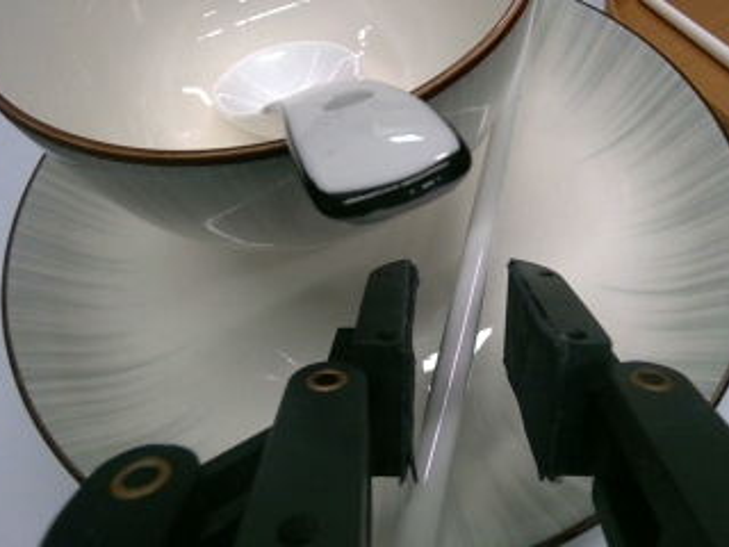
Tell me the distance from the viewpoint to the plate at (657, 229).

Seen from the camera, the plate at (657, 229) lies at a depth of 0.124 meters.

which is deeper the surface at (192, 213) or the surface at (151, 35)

Of the surface at (192, 213) and the surface at (151, 35), the camera is farther from the surface at (151, 35).

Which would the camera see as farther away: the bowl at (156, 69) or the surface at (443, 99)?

Between the surface at (443, 99) and the bowl at (156, 69), the one that lies farther from the camera is the bowl at (156, 69).

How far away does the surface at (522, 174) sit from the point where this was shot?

The z-distance from the camera to the surface at (522, 174) is 0.146 meters.

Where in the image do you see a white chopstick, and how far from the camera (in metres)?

(472, 283), 0.087 meters

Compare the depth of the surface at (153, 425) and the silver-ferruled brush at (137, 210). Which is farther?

I can't find the silver-ferruled brush in this picture.

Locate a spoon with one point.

(367, 142)

